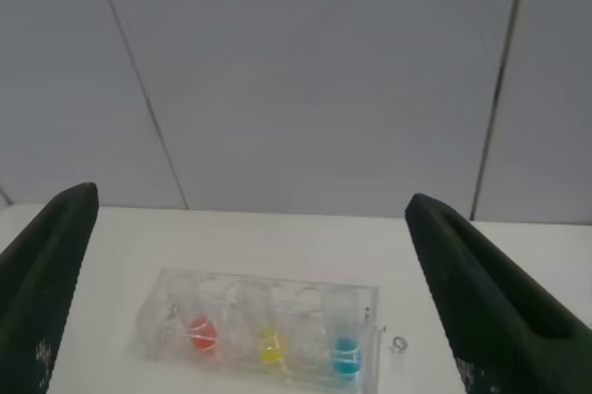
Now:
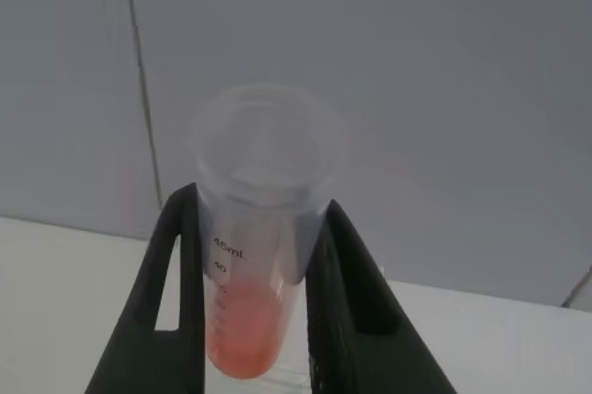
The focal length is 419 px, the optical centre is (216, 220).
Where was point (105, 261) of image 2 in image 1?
[146, 226]
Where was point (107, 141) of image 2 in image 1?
[134, 145]
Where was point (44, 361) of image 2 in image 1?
[110, 289]
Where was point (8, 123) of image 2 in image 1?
[72, 142]
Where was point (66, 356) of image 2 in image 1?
[123, 285]
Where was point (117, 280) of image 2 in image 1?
[154, 238]
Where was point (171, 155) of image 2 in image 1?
[175, 149]
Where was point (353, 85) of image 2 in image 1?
[274, 87]
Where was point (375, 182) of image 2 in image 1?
[309, 148]
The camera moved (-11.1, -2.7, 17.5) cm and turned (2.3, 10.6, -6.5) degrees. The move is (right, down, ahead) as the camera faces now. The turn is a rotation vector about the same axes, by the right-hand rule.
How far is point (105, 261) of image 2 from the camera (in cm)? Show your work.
In image 1: (146, 226)
Lens distortion: small
Corrected for the turn = (146, 226) rotated by (-2.3, -10.6, 6.5) degrees = (62, 231)
Shift in x = 62 − 105 = -43 px
Pixels from centre = 62 − 216 = -154 px
Depth = (focal length × move right − pixels from centre × move ahead) / shift = (419 × (-11.1) − (-154) × 17.5) / (-43) = (-4650.9 − (-2695)) / (-43) = -1955.9 / (-43) = 45.5 cm
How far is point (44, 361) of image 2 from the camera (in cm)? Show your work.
In image 1: (110, 289)
Lens distortion: small
Corrected for the turn = (110, 289) rotated by (-2.3, -10.6, 6.5) degrees = (12, 294)
Shift in y = 294 − 361 = -67 px
Pixels from centre = 294 − 220 = 74 px
Depth = (focal length × move down − pixels from centre × move ahead) / shift = (419 × (-2.7) − 74 × 17.5) / (-67) = (-1131.3 − 1295) / (-67) = -2426.3 / (-67) = 36.2 cm
